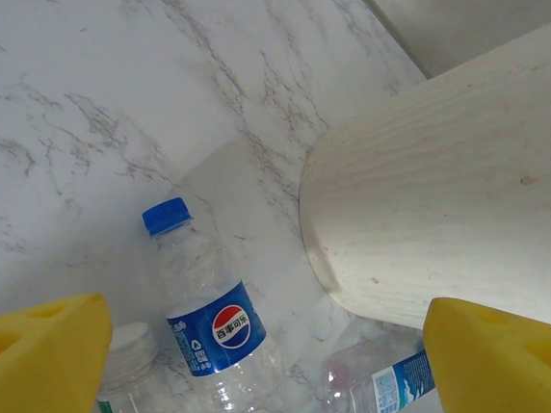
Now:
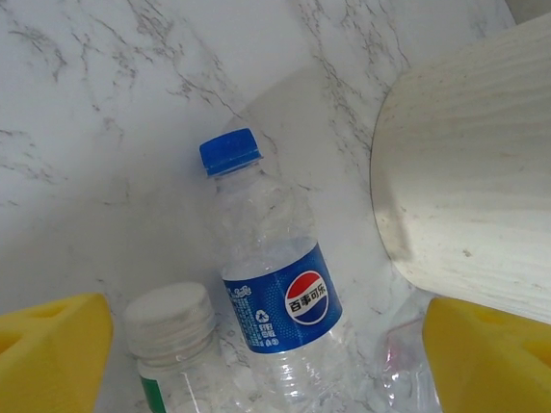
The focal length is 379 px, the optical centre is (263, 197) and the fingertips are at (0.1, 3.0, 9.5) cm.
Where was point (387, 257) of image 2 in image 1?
[323, 290]
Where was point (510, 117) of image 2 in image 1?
[385, 171]
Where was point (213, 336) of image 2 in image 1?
[156, 363]
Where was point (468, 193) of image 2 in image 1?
[366, 231]
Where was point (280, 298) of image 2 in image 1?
[209, 329]
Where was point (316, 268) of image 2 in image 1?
[238, 302]
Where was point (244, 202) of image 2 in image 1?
[178, 255]
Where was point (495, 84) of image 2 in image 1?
[375, 144]
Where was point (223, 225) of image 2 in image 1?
[163, 275]
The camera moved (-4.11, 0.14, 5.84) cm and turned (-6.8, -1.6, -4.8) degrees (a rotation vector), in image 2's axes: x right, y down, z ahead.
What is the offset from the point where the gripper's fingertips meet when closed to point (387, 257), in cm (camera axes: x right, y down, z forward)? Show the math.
Same point in image 1: (323, 290)
Lens distortion: small
Corrected for the turn = (323, 290) rotated by (6.8, 1.6, 4.8) degrees = (326, 249)
Disparity in x = 326 - 387 = -61 px
Pixels from centre = 326 - 263 = 63 px
Depth = (focal length * move right - pixels from centre * move ahead) / disparity = (379 * (-4.11) - 63 * 5.84) / (-61) = (-1557.69 - 367.92) / (-61) = -1925.61 / (-61) = 31.6 cm
Right of the camera = (x - centre x) * depth / focal length = (387 - 263) * 31.6 / 379 = 10.3 cm
Down from the camera = (y - centre y) * depth / focal length = (257 - 197) * 31.6 / 379 = 5.0 cm
Offset = (right, down, depth) - fingertips = (10.3, 5.0, 31.6) - (0.1, 3.0, 9.5) = (10.2, 2.0, 22.1) cm
If I closed now, would that point be between the fingertips? no
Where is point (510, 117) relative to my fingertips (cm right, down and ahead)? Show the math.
Same point in image 1: (385, 171)
Lens distortion: small
Corrected for the turn = (385, 171) rotated by (6.8, 1.6, 4.8) degrees = (402, 136)
Disparity in x = 402 - 510 = -108 px
Pixels from centre = 402 - 263 = 139 px
Depth = (focal length * move right - pixels from centre * move ahead) / disparity = (379 * (-4.11) - 139 * 5.84) / (-108) = (-1557.69 - 811.76) / (-108) = -2369.45 / (-108) = 21.9 cm
Right of the camera: about 14.5 cm
Down from the camera: about -4.7 cm
Offset = (right, down, depth) - fingertips = (14.5, -4.7, 21.9) - (0.1, 3.0, 9.5) = (14.4, -7.7, 12.4) cm
If I closed now, would that point be between the fingertips? no
